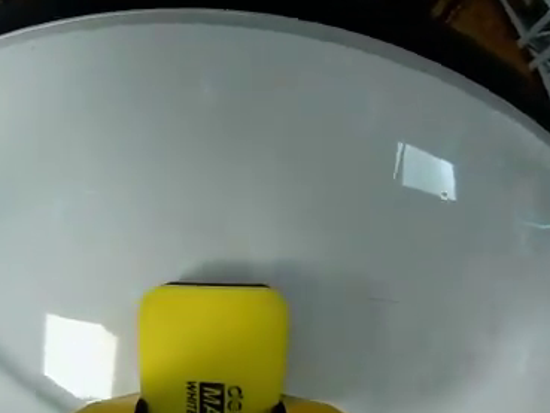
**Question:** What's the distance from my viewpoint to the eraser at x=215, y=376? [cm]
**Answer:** approximately 9.4cm

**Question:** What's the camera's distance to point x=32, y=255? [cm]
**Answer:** approximately 11.5cm

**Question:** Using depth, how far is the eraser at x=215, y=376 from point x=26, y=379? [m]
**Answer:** approximately 0.102m

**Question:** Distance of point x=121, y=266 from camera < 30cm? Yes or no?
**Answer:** yes

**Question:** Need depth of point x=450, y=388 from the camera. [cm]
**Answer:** approximately 13.3cm

